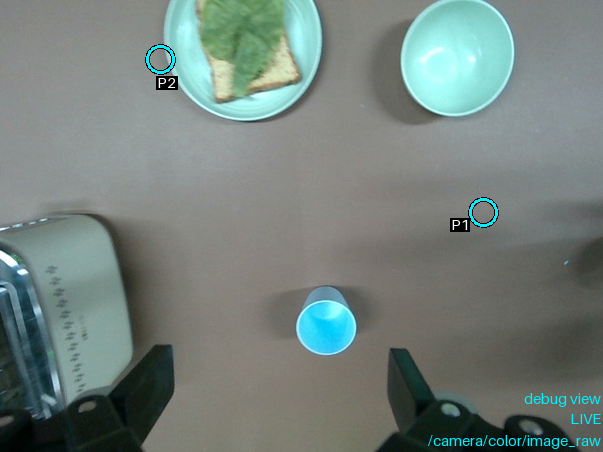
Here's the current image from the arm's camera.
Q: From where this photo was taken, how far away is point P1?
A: 527 mm.
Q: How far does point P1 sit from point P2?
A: 501 mm.
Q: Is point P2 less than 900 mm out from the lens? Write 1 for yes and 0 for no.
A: 1
